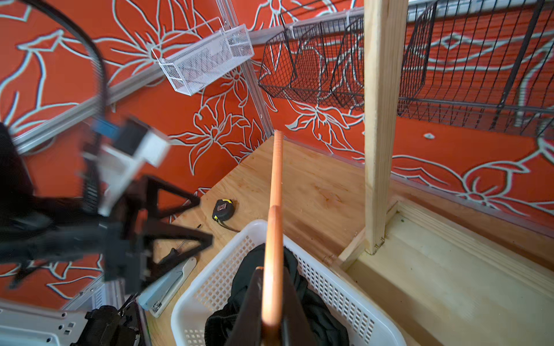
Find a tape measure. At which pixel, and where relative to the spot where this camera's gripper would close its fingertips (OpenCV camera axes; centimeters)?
(223, 208), offset (-16.5, 7.6, 56.7)

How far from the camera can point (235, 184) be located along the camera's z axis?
78.0cm

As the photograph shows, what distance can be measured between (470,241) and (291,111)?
612mm

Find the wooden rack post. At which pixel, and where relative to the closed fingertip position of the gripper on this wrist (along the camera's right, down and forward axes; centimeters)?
(381, 120), offset (13.4, -10.6, 14.1)

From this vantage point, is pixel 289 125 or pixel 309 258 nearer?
pixel 309 258

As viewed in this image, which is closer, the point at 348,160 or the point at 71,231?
the point at 71,231

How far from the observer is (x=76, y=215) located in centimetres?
20.1

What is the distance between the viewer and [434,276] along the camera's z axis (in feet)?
1.246

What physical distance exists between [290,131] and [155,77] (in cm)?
53.3

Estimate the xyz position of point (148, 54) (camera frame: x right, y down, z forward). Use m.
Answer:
(-0.370, -0.320, 0.583)

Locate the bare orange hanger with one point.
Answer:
(275, 239)

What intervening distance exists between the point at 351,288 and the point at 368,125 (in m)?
0.257

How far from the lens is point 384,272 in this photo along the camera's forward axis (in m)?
0.410

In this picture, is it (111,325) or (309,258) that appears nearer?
(309,258)

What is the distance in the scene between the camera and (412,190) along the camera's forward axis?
0.524 metres

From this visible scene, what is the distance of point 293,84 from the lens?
0.670 m

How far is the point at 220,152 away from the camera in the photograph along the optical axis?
2.778 feet

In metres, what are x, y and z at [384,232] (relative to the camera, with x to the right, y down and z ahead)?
(0.251, 0.131, 0.429)

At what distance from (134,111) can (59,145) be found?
197mm

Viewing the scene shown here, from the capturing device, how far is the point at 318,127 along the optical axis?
72.7 cm
